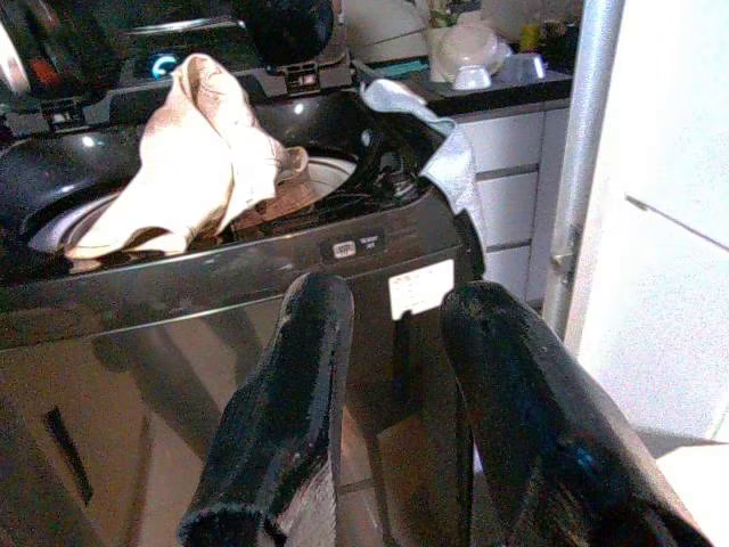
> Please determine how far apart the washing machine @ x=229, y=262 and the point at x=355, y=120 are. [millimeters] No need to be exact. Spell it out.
three hundred thirty-one millimetres
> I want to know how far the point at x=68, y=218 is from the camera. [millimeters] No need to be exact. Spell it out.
five hundred forty-three millimetres
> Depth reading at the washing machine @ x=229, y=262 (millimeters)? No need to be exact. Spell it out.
three hundred seventy millimetres
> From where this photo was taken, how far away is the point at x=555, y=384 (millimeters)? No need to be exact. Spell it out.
sixty-four millimetres
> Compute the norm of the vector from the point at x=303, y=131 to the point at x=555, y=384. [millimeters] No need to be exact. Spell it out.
six hundred eighty millimetres
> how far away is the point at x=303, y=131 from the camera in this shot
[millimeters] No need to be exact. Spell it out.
six hundred ninety-seven millimetres
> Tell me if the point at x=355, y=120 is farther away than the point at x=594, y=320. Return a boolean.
true
